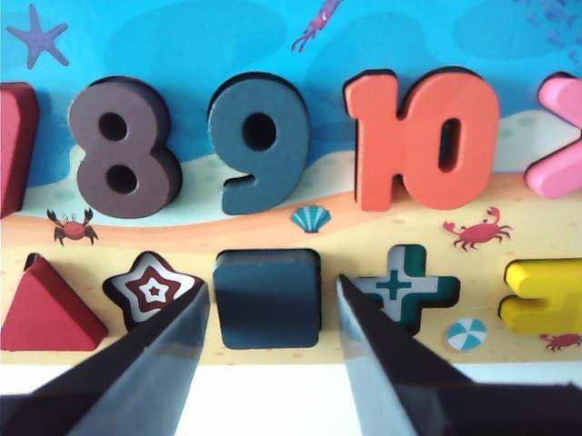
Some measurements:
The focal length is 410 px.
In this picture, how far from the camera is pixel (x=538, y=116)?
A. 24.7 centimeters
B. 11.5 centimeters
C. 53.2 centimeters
B. 11.5 centimeters
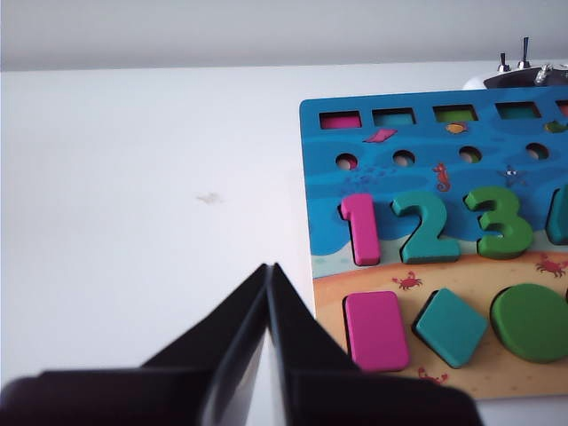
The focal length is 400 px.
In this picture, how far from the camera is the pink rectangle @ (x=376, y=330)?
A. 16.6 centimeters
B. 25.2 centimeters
A. 16.6 centimeters
